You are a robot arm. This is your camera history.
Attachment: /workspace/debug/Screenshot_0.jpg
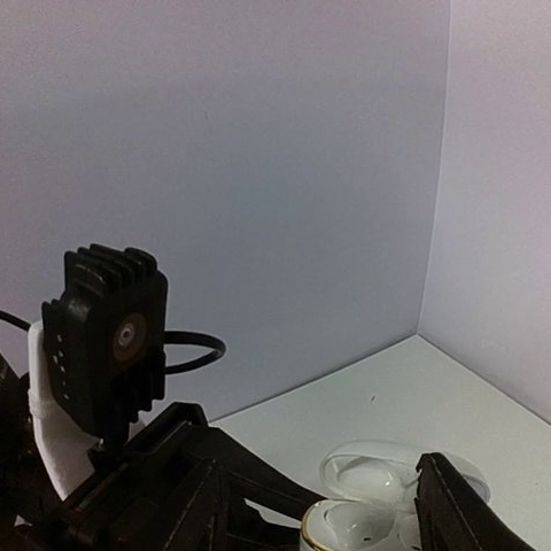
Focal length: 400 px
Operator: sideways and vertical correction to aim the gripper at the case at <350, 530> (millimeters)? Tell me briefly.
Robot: Translate 8 millimeters to the right and 16 millimeters down.
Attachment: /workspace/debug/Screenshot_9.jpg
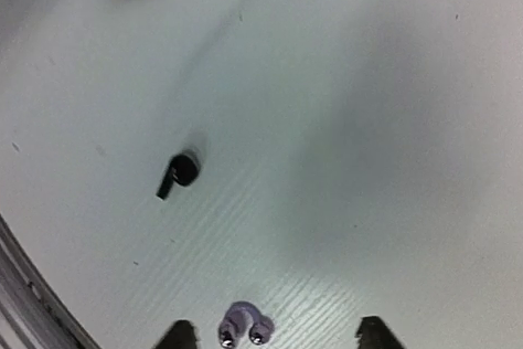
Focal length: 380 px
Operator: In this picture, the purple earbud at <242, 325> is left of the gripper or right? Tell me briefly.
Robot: For the purple earbud at <242, 325>, it's left.
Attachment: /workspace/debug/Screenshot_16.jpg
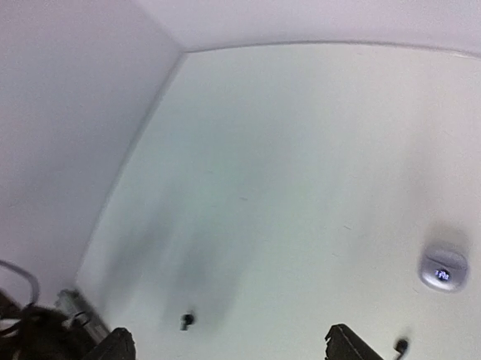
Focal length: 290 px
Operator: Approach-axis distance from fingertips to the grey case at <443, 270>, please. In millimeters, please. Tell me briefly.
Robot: About 130 millimeters along the axis.
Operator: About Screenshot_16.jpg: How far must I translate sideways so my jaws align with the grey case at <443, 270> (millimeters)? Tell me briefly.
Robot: Roughly 242 millimeters to the right.
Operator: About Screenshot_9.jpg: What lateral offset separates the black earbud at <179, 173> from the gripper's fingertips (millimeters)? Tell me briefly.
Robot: It comes to 55 millimeters to the left.
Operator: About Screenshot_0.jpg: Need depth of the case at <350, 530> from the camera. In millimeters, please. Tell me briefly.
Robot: The camera is 93 millimeters from the case at <350, 530>.
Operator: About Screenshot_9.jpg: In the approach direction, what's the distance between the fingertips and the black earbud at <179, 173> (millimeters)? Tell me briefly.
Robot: The black earbud at <179, 173> is 120 millimeters ahead.
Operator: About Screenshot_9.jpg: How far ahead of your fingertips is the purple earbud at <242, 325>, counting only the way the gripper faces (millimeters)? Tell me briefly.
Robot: About 75 millimeters along the axis.
